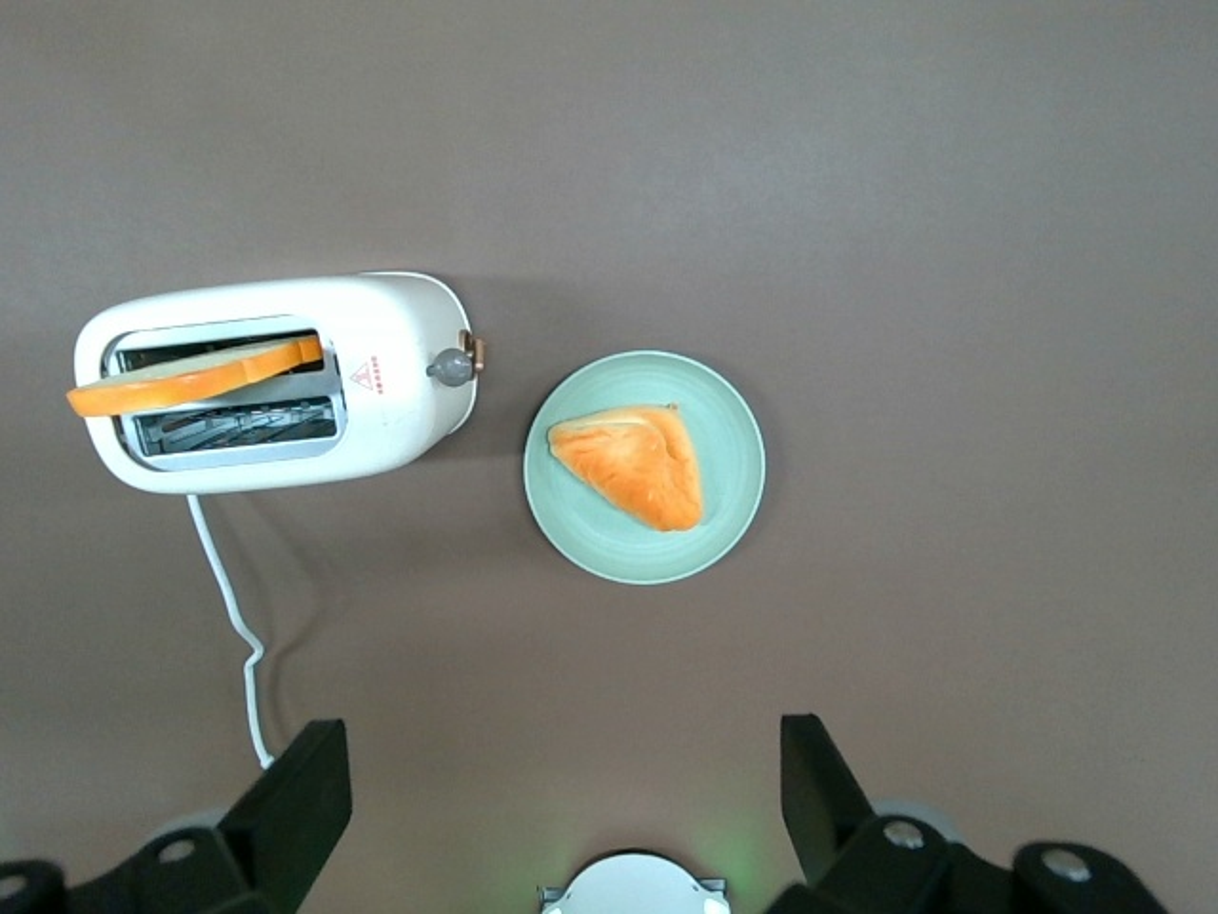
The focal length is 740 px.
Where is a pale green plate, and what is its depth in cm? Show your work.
Position in the image: (615, 547)
Edge pixels: (524, 467), (764, 467)
Size in the image = 764 - 524 = 240 px
True size ≈ 20.0 cm
Distance = focal length × true size / size in the image = 740 × 20.0 / 240 = 61.7 cm
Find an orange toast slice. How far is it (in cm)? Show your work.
Position in the image: (632, 452)
Edge pixels: (586, 482), (696, 460)
Size in the image = √((696 - 586)² + (482 - 460)²) = 112 px
True size ≈ 9.2 cm
Distance = focal length × true size / size in the image = 740 × 9.2 / 112 = 60.8 cm
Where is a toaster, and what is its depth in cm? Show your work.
Position in the image: (383, 385)
Edge pixels: (269, 282), (291, 485)
Size in the image = √((291 - 269)² + (485 - 282)²) = 204 px
True size ≈ 12.8 cm
Distance = focal length × true size / size in the image = 740 × 12.8 / 204 = 46.4 cm
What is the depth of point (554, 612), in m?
0.663
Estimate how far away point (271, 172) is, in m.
0.577
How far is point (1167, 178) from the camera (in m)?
0.573
